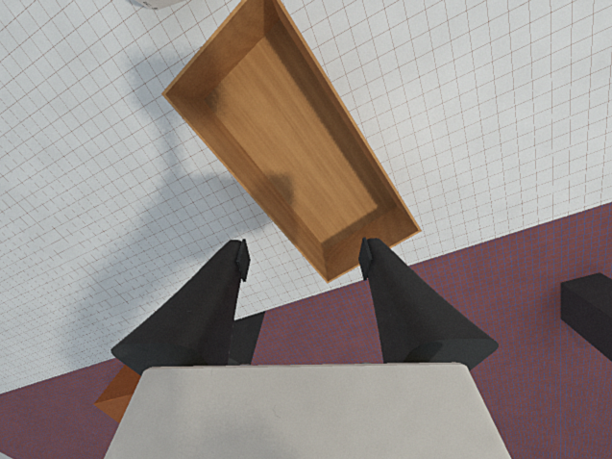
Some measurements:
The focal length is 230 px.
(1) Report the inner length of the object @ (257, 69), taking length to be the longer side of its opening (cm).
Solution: 21.1 cm
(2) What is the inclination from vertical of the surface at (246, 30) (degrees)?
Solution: 0 degrees
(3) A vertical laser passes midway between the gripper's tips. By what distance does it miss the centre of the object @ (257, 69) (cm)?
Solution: 2.7 cm
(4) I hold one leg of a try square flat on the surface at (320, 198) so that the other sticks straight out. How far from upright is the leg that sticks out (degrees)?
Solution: 0 degrees
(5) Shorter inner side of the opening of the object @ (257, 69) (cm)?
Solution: 10.0 cm
